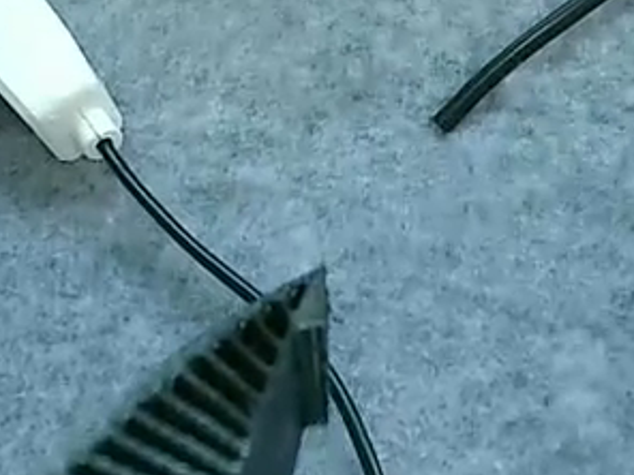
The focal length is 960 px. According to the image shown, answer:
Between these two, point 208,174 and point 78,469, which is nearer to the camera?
point 78,469

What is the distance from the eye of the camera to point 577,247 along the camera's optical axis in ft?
0.683

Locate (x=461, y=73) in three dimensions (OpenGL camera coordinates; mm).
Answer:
(34, 39, -227)

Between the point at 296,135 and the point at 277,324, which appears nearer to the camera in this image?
the point at 277,324

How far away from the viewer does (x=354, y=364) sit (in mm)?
207

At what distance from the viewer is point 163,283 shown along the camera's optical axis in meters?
0.221

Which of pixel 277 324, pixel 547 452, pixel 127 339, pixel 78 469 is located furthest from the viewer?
pixel 127 339

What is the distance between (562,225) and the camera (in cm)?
21.0

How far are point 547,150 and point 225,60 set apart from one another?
82 millimetres

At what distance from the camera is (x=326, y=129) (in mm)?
228

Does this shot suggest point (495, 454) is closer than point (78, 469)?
No

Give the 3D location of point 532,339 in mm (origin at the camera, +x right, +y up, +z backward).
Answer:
(45, -21, -203)

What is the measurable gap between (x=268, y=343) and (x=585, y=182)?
0.392 ft

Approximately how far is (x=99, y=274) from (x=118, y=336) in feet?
0.052

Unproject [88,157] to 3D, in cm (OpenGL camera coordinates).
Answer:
(-5.5, 1.9, -23.5)

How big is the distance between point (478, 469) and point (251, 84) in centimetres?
10.4

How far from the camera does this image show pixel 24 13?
0.716ft

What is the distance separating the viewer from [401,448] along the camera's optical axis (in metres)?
0.200

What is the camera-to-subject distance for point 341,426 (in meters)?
0.203

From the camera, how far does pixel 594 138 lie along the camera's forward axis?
216 millimetres

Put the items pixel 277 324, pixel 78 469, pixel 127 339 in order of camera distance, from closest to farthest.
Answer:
pixel 78 469 → pixel 277 324 → pixel 127 339

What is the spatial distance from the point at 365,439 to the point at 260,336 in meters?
0.088

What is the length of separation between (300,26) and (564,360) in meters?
0.103
